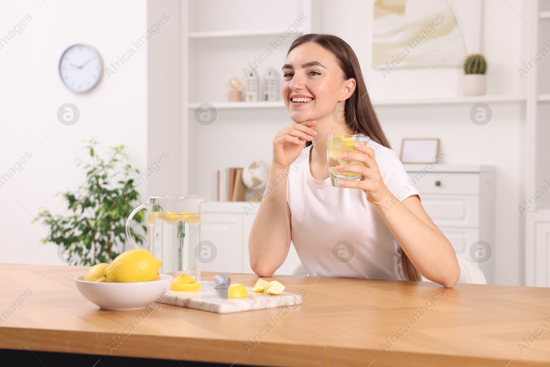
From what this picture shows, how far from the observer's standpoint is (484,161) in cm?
360

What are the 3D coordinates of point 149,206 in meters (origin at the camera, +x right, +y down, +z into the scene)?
(-0.26, 0.05, 1.08)

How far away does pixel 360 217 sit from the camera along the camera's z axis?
1.57m

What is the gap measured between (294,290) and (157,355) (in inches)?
17.5

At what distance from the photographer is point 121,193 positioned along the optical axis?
3443 millimetres

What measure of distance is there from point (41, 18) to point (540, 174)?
143 inches

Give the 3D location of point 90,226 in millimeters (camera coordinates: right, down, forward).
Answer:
(-1197, 281, 3354)

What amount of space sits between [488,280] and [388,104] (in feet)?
4.50

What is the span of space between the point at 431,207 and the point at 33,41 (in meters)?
3.02

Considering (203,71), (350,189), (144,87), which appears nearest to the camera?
(350,189)

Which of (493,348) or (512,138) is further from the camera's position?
(512,138)

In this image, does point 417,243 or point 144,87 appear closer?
point 417,243

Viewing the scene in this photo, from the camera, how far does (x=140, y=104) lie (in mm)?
3541

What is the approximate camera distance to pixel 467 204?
3.16 m

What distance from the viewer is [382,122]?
3.83m

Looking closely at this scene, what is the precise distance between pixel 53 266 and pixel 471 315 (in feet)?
3.88

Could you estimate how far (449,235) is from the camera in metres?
3.17

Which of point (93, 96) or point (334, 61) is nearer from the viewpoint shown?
point (334, 61)

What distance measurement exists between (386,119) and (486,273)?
1.27m

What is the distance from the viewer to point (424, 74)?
3.71 metres

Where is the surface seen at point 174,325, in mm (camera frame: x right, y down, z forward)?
(-165, 232, 847)

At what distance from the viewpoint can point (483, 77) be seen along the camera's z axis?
3402mm

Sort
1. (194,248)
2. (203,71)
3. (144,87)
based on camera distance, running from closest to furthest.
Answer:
(194,248), (144,87), (203,71)
